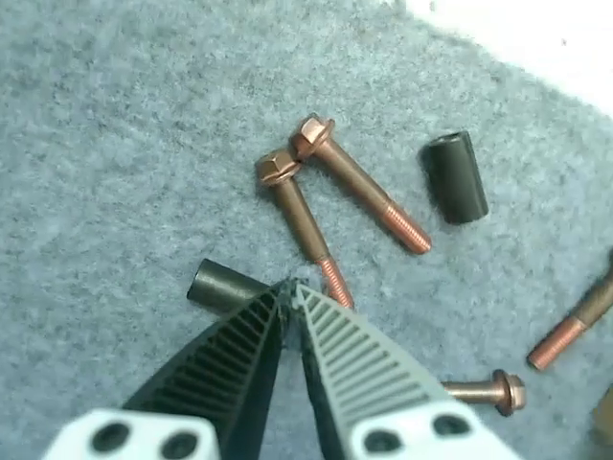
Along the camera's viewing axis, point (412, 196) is 18.7 centimeters out.
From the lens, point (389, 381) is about 8.5 centimeters away.
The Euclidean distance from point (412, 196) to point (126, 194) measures 11.8 centimeters.
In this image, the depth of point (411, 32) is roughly 17.6 centimeters.
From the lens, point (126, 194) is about 17.1 centimeters away.
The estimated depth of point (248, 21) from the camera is 16.7 centimeters.
